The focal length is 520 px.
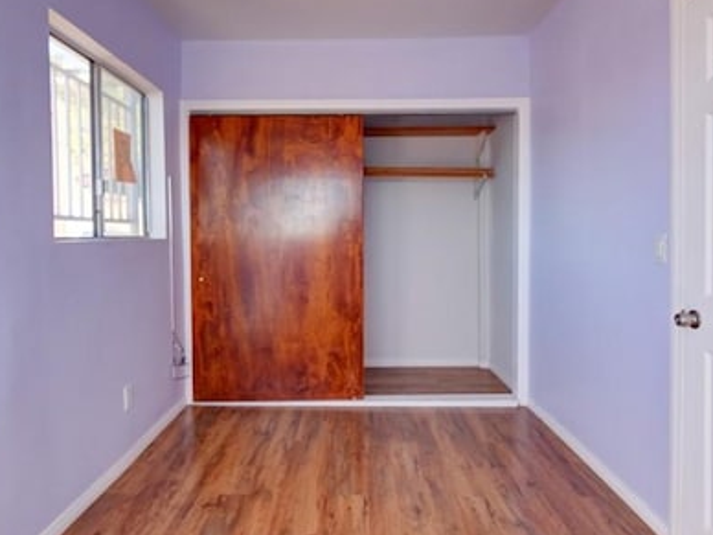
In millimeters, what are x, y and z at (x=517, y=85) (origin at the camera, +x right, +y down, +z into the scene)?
(1131, -1281, 3618)

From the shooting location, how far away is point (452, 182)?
4.83 meters

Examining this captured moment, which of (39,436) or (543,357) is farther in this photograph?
(543,357)

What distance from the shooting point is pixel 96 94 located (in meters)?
2.65

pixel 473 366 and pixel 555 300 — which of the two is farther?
pixel 473 366

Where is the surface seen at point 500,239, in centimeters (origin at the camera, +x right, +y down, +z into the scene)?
(120, -23, 430)

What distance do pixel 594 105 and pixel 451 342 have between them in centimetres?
273

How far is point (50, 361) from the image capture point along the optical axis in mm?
2068

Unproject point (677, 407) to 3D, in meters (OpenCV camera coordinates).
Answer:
(1.19, 0.52, 1.94)

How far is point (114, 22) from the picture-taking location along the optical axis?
2.61 m

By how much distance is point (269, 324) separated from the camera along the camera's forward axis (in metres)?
3.75

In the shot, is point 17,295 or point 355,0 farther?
point 355,0

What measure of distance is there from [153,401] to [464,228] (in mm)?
3016

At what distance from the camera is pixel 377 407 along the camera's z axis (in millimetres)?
3747

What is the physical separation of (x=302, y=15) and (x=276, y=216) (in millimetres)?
1324

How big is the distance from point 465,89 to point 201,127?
1.89m

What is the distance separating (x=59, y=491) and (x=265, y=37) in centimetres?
291

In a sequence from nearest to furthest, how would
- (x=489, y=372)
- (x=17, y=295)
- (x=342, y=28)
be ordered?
(x=17, y=295) < (x=342, y=28) < (x=489, y=372)

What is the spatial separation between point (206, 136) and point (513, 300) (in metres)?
2.53

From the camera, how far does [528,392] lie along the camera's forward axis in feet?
12.2

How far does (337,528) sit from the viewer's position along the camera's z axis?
214cm

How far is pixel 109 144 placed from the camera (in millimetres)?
2794

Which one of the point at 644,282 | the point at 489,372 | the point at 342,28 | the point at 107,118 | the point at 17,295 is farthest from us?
the point at 489,372
